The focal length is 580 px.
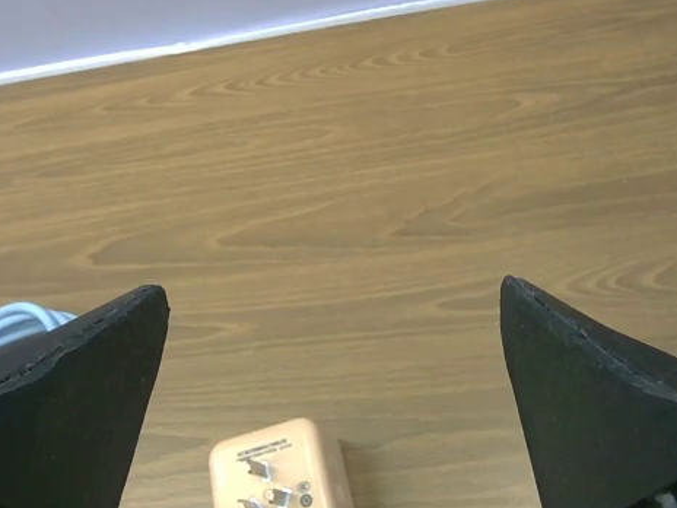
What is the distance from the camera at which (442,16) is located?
0.512m

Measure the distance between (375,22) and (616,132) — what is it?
0.244m

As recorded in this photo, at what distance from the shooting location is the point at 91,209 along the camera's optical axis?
48.2 cm

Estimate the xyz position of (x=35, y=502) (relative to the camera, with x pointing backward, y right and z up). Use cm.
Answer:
(-9.4, -4.8, -3.9)

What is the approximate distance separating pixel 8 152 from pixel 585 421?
59.1 cm

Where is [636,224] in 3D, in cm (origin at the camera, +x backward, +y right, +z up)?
(-36.2, 19.1, 1.9)

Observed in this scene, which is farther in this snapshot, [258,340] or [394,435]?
[258,340]

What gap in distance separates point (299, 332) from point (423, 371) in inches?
3.32

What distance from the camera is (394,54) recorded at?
0.498m

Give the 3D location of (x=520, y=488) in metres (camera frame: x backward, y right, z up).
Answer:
(-0.301, 0.094, -0.121)

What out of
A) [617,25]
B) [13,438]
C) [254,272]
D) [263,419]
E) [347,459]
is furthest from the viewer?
[617,25]

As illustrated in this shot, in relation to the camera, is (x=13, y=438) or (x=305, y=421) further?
(x=305, y=421)

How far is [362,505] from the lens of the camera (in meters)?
0.315

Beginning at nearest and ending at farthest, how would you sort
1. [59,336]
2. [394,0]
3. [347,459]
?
[59,336] → [347,459] → [394,0]

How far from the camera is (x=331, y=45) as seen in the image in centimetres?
52.3

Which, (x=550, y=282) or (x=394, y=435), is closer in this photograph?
(x=394, y=435)

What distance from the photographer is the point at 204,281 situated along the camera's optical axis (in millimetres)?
416

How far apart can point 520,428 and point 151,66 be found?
475 mm

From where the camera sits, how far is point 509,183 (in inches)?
15.77

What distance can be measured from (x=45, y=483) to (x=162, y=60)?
0.544 meters

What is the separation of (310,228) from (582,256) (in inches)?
7.30

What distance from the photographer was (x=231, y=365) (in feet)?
1.236

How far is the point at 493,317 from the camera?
0.353 metres
